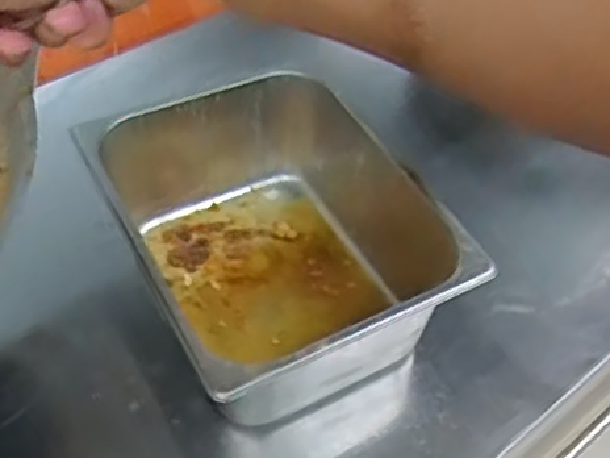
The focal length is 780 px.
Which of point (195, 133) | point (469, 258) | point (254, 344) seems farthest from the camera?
point (195, 133)

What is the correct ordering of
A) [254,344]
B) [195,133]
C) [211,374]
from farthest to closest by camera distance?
[195,133] > [254,344] > [211,374]

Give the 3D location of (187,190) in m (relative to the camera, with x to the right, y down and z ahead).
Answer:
(-0.130, -0.043, 0.867)

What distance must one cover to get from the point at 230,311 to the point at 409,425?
20.6 centimetres

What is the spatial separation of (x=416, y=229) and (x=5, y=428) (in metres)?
0.423

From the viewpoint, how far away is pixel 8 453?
73.2cm

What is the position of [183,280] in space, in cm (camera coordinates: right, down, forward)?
(-12.4, 5.3, 80.5)

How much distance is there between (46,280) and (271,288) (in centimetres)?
21.6

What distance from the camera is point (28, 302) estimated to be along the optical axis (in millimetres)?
751

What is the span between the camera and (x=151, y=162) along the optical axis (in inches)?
32.71

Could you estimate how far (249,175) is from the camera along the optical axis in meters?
0.885

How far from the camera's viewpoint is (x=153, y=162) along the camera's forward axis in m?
0.830

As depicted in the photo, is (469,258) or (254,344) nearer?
(469,258)

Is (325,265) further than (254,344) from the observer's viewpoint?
Yes

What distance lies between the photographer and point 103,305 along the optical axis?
0.771 metres

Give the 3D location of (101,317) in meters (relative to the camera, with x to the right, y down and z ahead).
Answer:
(-0.197, 0.086, 0.768)

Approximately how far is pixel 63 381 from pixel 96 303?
0.258ft

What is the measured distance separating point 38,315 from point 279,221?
10.61 inches

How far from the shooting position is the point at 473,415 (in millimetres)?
739

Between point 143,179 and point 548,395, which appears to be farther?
point 143,179

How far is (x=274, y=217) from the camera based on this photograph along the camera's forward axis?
0.902 m

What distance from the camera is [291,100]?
2.715ft

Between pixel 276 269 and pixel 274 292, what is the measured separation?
0.049 metres
